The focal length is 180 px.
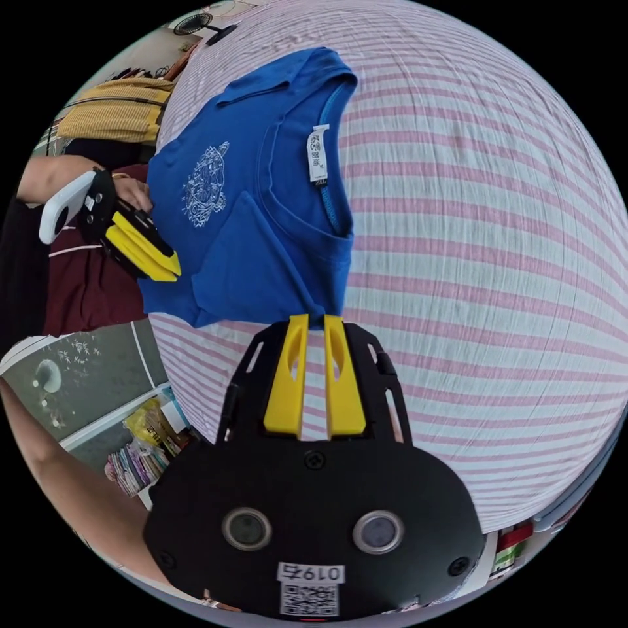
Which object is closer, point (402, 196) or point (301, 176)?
point (402, 196)

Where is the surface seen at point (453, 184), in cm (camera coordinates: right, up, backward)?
(13.4, 12.9, -11.6)

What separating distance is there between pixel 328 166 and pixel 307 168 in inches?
1.08

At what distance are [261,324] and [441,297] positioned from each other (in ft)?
0.77

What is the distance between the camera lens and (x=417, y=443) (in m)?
0.20

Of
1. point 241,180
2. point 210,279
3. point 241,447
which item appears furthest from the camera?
point 210,279

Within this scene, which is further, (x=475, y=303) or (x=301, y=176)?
(x=301, y=176)

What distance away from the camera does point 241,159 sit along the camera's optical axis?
0.20 m

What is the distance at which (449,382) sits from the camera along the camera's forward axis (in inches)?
6.62

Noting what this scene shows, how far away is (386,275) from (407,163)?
0.12 meters

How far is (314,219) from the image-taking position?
18.8 cm

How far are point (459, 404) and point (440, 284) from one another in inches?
5.86

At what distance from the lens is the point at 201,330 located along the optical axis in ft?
1.16

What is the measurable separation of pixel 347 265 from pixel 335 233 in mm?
40

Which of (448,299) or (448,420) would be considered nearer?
(448,299)

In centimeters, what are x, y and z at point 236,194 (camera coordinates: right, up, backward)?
(-11.7, 18.3, -22.1)

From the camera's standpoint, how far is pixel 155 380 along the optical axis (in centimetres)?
167.2

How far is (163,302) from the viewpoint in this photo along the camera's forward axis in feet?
1.35

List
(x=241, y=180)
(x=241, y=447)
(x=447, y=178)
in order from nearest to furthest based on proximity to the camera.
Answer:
(x=241, y=447) < (x=447, y=178) < (x=241, y=180)

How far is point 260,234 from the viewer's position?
8.69 inches

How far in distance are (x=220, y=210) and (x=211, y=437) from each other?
742mm

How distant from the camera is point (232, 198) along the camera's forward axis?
22.5 centimetres

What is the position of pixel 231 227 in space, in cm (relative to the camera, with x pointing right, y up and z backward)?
(-12.4, 13.5, -23.8)
